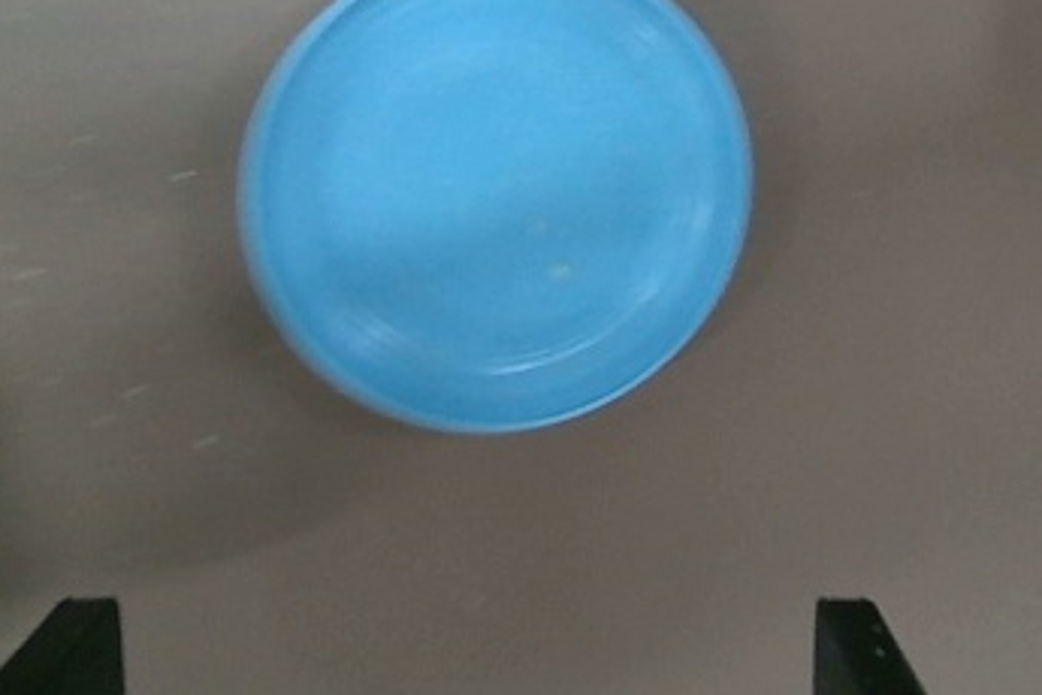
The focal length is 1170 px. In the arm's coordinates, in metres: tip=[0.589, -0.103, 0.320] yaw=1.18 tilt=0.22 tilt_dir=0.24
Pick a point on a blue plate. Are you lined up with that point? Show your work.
Blue plate: at (499, 152)
Going straight down, the gripper lands at: (414, 126)
Error right in the picture ≈ 0.034 m
Error up in the picture ≈ -0.013 m
Picture right, in the arm's axes = (cos(yaw), sin(yaw)) = (cos(1.18), sin(1.18)) = (0.381, 0.925)
Picture up, in the arm's axes = (-sin(yaw), cos(yaw)) = (-0.925, 0.381)
Move = error right · picture right + error up · picture up = 0.034 · (0.381, 0.925) + (-0.013) · (-0.925, 0.381) = (0.025, 0.026) m
Target = tip + move = (0.589, -0.103) + (0.025, 0.026) = (0.614, -0.077) m
Length of the move = √(0.025² + 0.026²) = 0.036 m
Lined up (within 0.02 m)? 0.036 ≥ 0.02, so no
